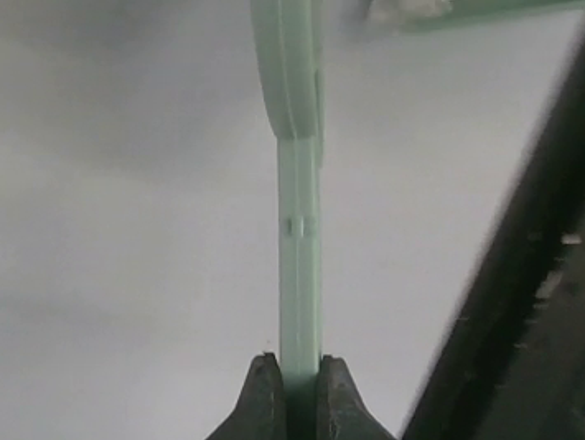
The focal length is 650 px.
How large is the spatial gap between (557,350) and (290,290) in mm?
237

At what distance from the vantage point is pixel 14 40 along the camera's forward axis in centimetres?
22.5

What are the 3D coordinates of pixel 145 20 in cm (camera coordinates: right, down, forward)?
(-5.1, -6.9, 23.4)

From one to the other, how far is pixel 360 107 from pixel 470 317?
121 mm

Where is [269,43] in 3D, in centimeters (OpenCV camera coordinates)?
(-0.4, -3.3, 12.3)

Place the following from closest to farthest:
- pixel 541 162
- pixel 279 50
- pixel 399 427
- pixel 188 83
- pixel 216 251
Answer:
pixel 279 50, pixel 188 83, pixel 216 251, pixel 541 162, pixel 399 427

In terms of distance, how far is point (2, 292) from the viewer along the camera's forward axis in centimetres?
24.8

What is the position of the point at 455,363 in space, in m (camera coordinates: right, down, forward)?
(0.083, 0.072, 0.318)

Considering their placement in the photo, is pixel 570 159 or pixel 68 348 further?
pixel 570 159

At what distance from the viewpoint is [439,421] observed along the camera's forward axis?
12.95 inches

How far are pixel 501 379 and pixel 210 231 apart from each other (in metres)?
0.170

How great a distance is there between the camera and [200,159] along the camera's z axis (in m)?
0.252

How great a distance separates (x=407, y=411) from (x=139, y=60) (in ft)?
0.666

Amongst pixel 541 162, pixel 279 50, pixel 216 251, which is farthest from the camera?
pixel 541 162

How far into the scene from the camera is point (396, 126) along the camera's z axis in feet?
0.879

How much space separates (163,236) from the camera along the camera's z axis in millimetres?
257

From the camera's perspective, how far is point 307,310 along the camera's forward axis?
13.3 centimetres

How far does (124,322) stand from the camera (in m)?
0.263

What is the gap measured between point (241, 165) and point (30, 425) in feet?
0.460

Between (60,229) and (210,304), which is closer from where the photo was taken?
(60,229)

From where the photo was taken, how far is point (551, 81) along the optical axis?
0.918ft

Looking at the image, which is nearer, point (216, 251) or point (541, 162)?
point (216, 251)

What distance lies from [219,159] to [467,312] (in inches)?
5.65
